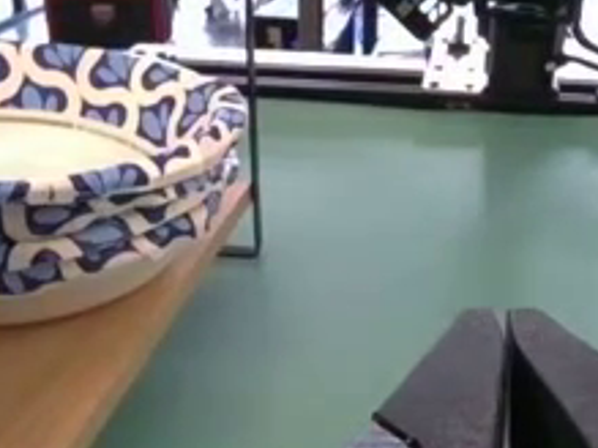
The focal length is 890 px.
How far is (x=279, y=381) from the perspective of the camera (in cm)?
40.8

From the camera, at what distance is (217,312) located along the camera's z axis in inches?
18.28

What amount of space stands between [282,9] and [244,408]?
2626 mm

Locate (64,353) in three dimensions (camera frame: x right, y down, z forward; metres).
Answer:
(-0.087, 0.048, 0.349)

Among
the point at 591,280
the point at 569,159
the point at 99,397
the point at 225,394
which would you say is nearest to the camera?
the point at 99,397

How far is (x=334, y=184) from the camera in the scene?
2.010 feet

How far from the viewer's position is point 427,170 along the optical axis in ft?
2.07

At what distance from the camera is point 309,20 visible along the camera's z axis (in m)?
2.22

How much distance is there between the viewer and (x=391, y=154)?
25.95 inches

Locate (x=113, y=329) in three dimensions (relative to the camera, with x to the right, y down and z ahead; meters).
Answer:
(-0.072, 0.041, 0.366)

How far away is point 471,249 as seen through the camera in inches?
20.43

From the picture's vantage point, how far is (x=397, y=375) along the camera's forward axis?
40.7 centimetres

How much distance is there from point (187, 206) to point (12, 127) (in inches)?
4.95

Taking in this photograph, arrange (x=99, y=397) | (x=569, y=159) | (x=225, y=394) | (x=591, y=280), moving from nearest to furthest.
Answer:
(x=99, y=397) < (x=225, y=394) < (x=591, y=280) < (x=569, y=159)

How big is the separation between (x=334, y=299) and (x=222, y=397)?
0.330ft

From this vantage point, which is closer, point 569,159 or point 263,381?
point 263,381

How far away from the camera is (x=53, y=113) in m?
0.45

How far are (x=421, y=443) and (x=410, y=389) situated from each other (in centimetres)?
1.1

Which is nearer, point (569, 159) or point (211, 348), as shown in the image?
point (211, 348)

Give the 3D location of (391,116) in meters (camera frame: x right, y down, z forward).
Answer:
(0.079, -0.091, 0.738)

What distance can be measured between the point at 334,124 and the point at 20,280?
1.378 ft

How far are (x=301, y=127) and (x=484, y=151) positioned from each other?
151mm

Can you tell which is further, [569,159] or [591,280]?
[569,159]
